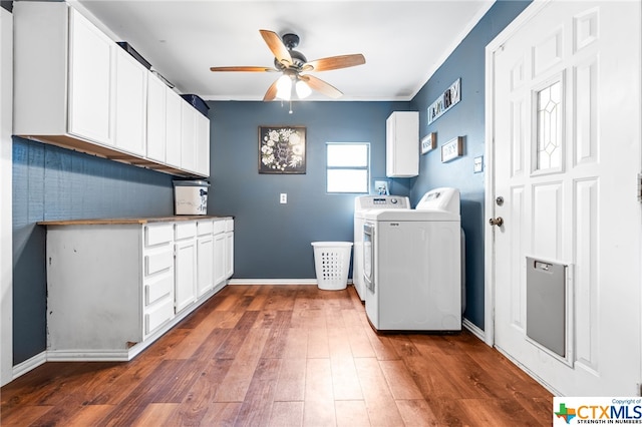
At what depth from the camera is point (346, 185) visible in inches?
160

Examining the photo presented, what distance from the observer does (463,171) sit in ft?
8.38

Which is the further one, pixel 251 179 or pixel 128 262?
pixel 251 179

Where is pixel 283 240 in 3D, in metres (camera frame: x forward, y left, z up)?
(3.95, 0.47, -0.33)

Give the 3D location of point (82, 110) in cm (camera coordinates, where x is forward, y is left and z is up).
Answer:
(181, 136, 59)

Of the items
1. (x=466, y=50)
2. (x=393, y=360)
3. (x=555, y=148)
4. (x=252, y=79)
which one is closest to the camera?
(x=555, y=148)

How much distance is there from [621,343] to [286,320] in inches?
80.2

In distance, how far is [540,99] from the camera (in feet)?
5.49

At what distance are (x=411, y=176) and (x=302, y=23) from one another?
2200mm

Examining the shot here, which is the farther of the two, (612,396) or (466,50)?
(466,50)

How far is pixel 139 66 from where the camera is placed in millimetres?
2336

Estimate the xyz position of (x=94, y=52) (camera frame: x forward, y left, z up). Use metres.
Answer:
(1.89, 1.35, 0.96)

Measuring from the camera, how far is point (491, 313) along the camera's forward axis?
2088 mm

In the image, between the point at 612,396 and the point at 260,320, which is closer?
the point at 612,396

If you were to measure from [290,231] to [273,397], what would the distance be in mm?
2534

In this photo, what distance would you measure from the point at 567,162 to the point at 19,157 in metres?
2.78

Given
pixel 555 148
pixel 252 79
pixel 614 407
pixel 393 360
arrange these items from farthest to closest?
1. pixel 252 79
2. pixel 393 360
3. pixel 555 148
4. pixel 614 407

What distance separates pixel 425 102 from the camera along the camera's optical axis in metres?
3.45

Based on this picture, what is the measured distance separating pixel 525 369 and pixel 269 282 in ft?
9.22

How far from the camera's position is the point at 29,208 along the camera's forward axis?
1.78 meters

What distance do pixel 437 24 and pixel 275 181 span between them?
2.37 metres

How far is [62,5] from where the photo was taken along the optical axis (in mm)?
1683

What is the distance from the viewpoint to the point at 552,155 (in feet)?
5.18
